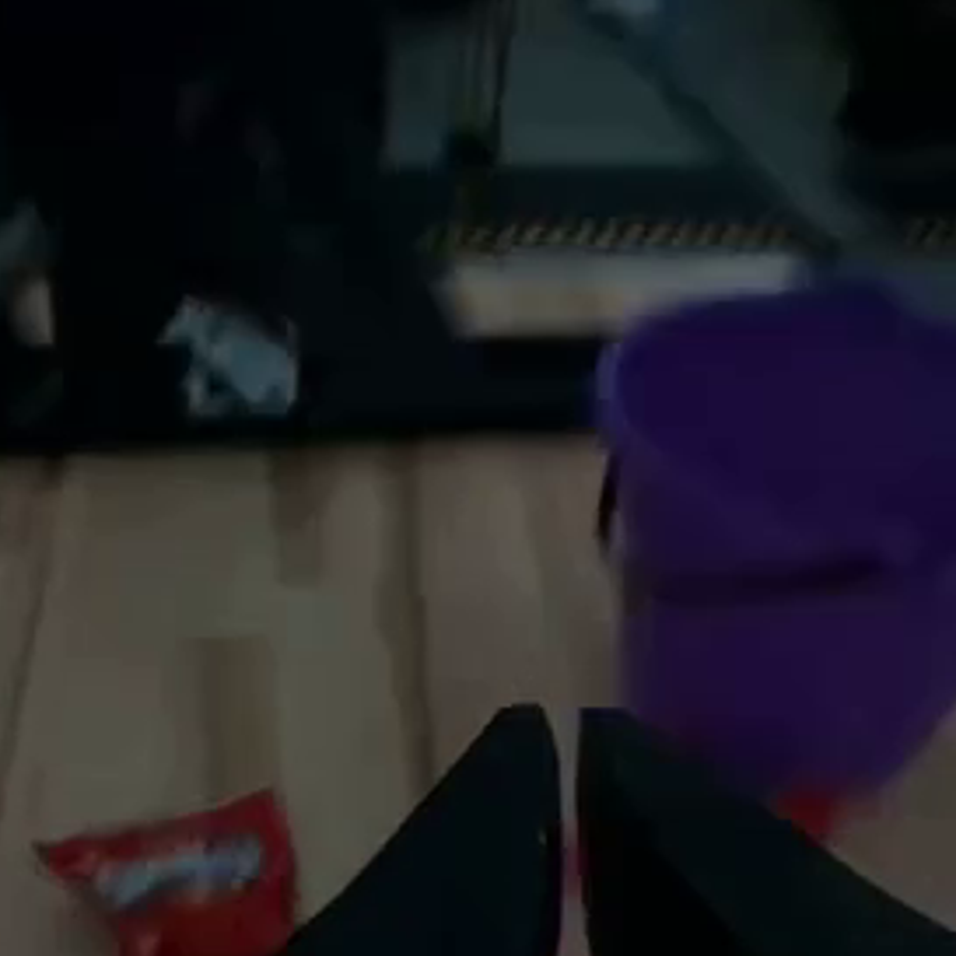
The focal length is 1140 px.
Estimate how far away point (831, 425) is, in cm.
43.4
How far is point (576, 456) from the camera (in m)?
0.57
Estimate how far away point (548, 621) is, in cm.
47.0
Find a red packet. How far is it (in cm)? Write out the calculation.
Position in the image: (187, 880)
Endpoints: (105, 919), (296, 874)
Apparent size = √((296 − 105)² + (919 − 874)²) = 196 px
Real size ≈ 5.8 cm
Distance from the camera = focal length × real size ÷ apparent size = 1140 × 5.8 ÷ 196 = 33.7 cm
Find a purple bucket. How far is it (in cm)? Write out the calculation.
Position in the image: (880, 495)
Endpoints: (854, 286), (896, 771)
Apparent size = √((896 − 854)² + (771 − 286)²) = 487 px
Real size ≈ 17.5 cm
Distance from the camera = focal length × real size ÷ apparent size = 1140 × 17.5 ÷ 487 = 41.0 cm
